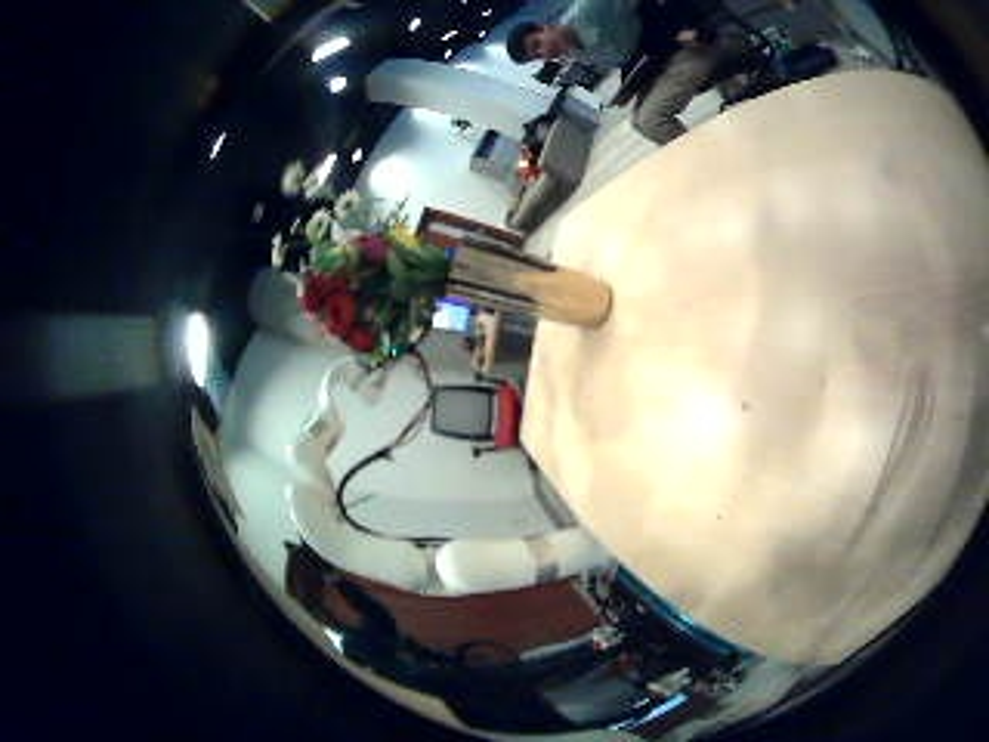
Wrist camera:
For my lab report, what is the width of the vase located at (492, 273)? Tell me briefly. The estimated width of the vase located at (492, 273) is 8.0 centimeters.
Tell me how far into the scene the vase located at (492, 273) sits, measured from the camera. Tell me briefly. The estimated depth of the vase located at (492, 273) from the camera is 32.7 centimeters.
